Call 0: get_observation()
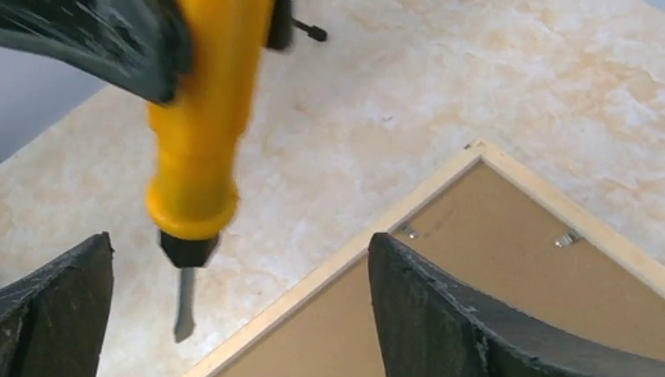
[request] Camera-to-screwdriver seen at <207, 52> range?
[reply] Approx. 7.4 centimeters.
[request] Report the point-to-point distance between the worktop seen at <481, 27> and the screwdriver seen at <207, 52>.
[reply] Approx. 57.1 centimeters.
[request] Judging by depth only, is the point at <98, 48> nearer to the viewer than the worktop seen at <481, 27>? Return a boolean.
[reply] True
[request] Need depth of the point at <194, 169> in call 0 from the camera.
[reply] Approx. 9.0 centimeters.
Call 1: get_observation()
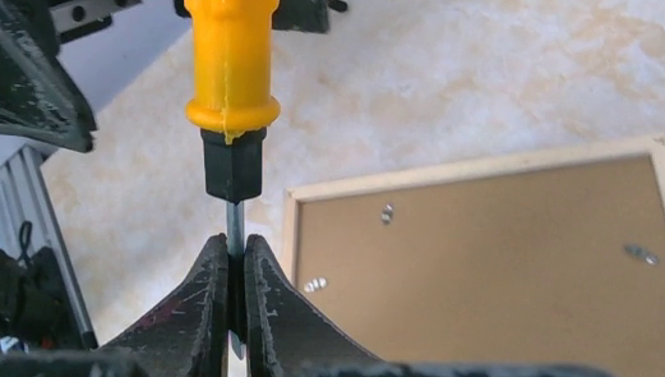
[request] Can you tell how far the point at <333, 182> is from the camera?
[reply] Approx. 56.5 centimeters.
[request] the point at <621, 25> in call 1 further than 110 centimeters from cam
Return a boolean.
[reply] False
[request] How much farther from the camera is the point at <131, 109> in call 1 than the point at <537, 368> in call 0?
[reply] 68.1 centimeters.
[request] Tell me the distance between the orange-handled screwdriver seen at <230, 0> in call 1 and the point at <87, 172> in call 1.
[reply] Approx. 71.9 centimeters.
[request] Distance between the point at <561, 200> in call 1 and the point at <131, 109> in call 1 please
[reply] Approx. 55.6 centimeters.
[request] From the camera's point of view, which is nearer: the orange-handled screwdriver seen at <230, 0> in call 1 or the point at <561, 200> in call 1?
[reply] The orange-handled screwdriver seen at <230, 0> in call 1.
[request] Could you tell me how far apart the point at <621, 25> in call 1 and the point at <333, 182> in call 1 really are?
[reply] Approx. 29.9 centimeters.
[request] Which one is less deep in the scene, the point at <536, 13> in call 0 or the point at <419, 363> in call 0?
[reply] The point at <419, 363> in call 0.
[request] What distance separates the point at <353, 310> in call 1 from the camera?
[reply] Approx. 50.9 centimeters.
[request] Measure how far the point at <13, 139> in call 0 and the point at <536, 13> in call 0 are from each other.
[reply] Approx. 69.6 centimeters.
